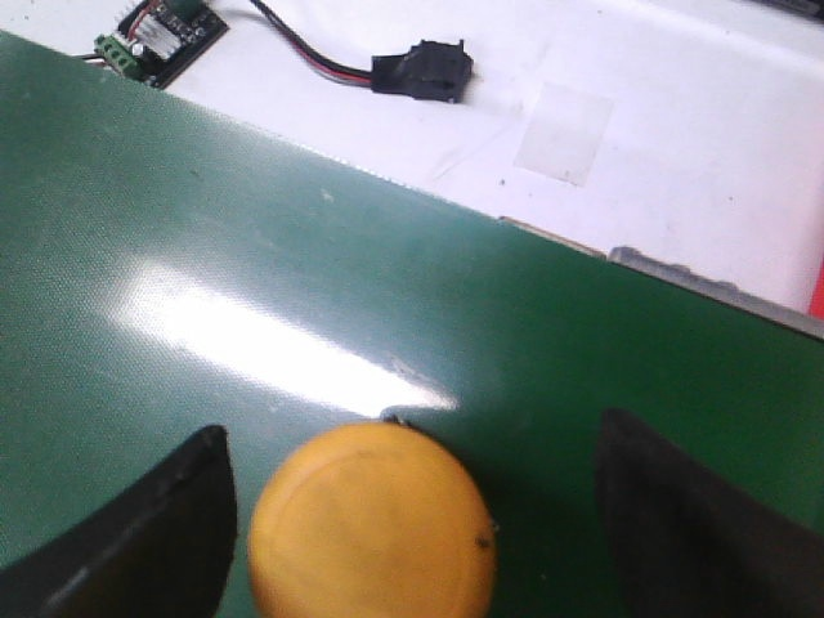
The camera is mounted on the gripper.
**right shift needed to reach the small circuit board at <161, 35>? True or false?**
false

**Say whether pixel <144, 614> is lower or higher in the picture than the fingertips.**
lower

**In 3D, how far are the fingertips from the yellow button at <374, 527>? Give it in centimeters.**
about 1.4cm

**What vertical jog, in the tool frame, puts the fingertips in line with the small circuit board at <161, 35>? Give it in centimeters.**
7.9cm up

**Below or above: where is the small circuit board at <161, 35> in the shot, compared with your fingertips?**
above

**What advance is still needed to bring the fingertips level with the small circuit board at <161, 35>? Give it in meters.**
about 0.198m

